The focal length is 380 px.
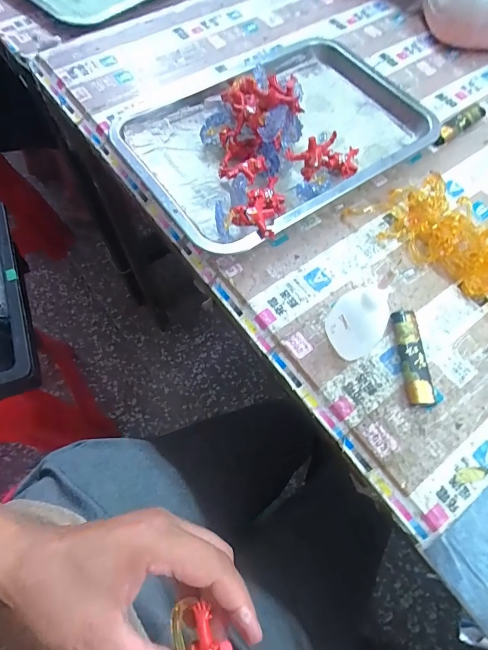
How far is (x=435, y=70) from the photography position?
1.567 ft

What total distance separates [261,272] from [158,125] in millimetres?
209

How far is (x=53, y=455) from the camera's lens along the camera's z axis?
17.04 inches

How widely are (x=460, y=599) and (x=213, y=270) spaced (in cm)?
29.8

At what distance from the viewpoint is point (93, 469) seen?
1.382ft

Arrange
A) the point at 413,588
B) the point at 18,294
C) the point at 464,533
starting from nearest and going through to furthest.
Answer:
the point at 464,533 → the point at 18,294 → the point at 413,588

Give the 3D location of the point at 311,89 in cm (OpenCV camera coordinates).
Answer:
(7.8, -27.5, 44.4)

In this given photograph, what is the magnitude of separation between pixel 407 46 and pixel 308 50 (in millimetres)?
146

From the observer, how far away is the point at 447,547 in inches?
9.98

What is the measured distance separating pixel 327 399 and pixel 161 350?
32.41 inches

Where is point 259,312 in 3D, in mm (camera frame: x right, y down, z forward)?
(13, -11, 326)

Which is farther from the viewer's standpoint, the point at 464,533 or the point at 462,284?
the point at 462,284

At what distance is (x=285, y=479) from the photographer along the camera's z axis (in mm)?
533

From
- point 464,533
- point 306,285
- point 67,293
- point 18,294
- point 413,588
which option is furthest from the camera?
point 67,293

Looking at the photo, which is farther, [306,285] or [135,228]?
[135,228]

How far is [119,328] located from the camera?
3.560ft

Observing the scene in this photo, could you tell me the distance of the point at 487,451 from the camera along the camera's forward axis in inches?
11.08

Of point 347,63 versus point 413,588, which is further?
point 413,588

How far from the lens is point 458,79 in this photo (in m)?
0.47

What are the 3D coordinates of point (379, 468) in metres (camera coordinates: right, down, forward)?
(0.098, 0.104, 0.277)

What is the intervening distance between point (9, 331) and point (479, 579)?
1.806 feet

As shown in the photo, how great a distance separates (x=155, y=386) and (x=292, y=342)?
0.77 metres

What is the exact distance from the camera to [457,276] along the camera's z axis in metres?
0.34
